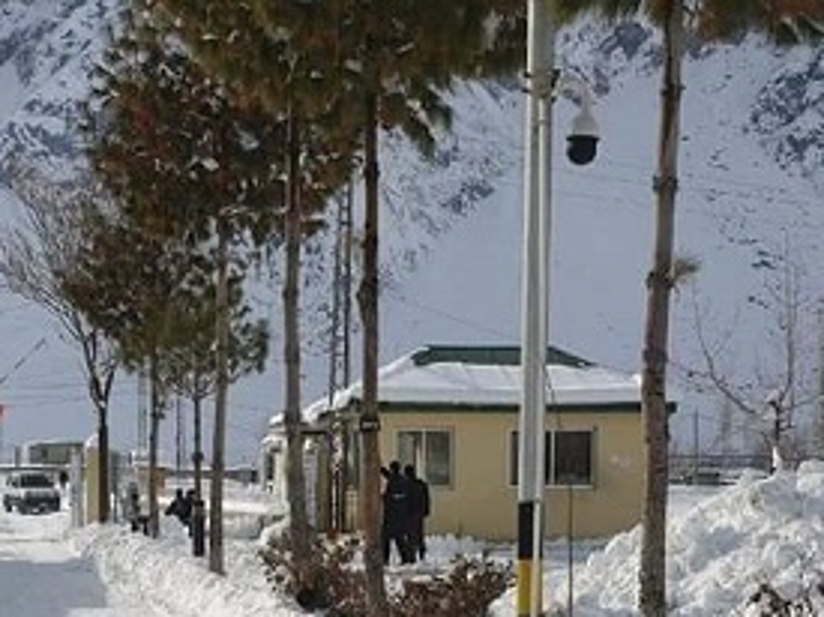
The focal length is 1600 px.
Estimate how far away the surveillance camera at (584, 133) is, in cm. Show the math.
Opposite edges: (583, 106), (583, 166)
Actual span ≈ 40.9 cm
Apparent span = 166 - 106 = 60 px
Distance from the camera = focal length * actual span / apparent span = 1600 * 40.9 / 60 = 1090.7 cm
